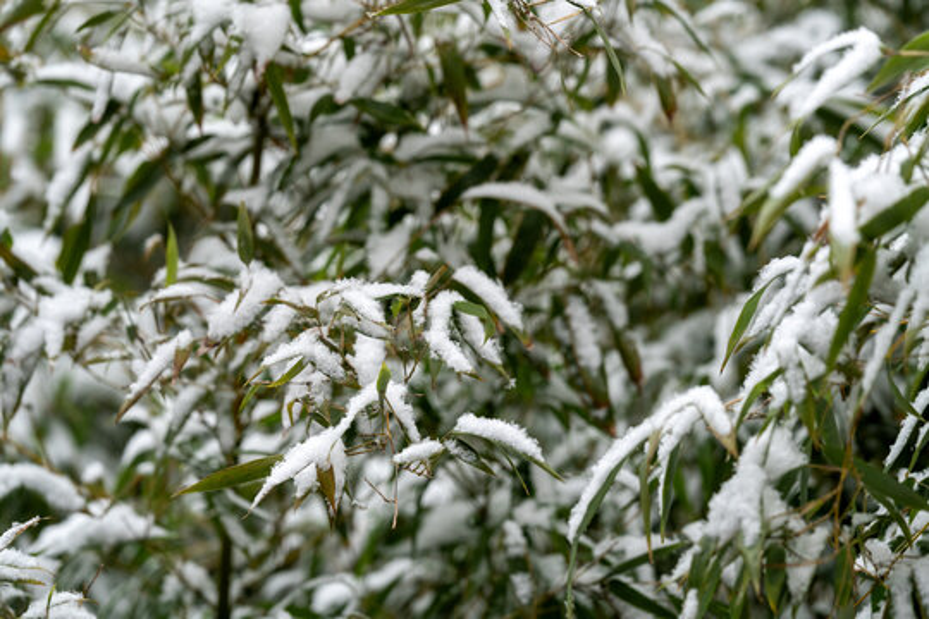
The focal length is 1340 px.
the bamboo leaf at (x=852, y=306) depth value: 84.6 cm
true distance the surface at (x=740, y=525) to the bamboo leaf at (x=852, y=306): 16.5 cm
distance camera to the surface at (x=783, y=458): 92.5 cm
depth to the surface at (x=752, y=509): 89.1 cm
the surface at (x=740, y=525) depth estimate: 89.1 cm
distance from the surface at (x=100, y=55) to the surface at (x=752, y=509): 68.5 cm
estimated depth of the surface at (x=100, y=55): 117.4 cm
